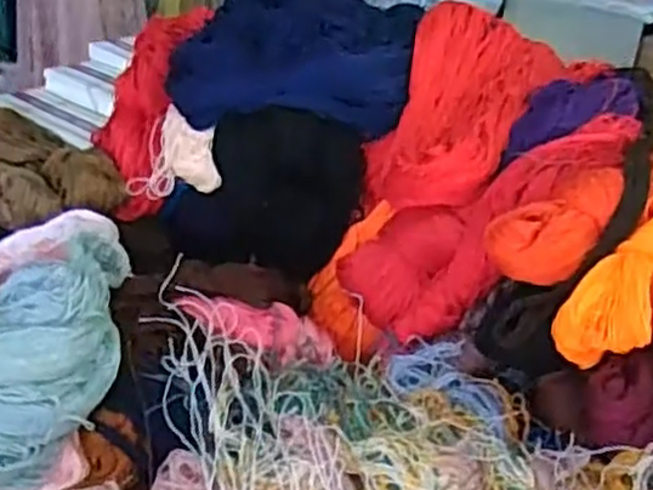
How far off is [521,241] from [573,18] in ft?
6.545

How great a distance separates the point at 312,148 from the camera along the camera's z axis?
2.941ft

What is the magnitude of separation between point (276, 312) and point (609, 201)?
316 mm

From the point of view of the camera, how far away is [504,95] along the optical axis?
0.870 metres

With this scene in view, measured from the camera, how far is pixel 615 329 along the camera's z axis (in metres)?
0.624

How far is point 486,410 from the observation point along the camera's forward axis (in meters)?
0.696

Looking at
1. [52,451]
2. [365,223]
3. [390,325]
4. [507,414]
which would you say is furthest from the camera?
[365,223]

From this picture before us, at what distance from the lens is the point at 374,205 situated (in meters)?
0.870

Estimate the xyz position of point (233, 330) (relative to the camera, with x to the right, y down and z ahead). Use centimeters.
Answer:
(-8.6, 7.9, 75.0)

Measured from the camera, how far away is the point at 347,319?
829 mm

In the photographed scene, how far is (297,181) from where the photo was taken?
909mm

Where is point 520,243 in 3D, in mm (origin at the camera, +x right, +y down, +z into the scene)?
(161, -1, 682)

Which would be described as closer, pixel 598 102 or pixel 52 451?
pixel 52 451

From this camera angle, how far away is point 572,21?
247.3cm

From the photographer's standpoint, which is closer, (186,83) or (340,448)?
(340,448)

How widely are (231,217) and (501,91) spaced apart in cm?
32.6

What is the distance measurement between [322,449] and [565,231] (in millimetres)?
268

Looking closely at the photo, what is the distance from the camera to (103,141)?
1008mm

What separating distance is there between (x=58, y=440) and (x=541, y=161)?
48.2 centimetres

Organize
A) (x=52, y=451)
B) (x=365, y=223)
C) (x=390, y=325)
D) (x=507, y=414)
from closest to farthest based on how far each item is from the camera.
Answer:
(x=52, y=451) < (x=507, y=414) < (x=390, y=325) < (x=365, y=223)

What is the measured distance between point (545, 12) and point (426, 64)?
71.06 inches

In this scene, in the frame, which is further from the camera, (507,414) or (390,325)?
(390,325)

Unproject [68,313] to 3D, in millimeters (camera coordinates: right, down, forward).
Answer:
(-202, 54, 637)
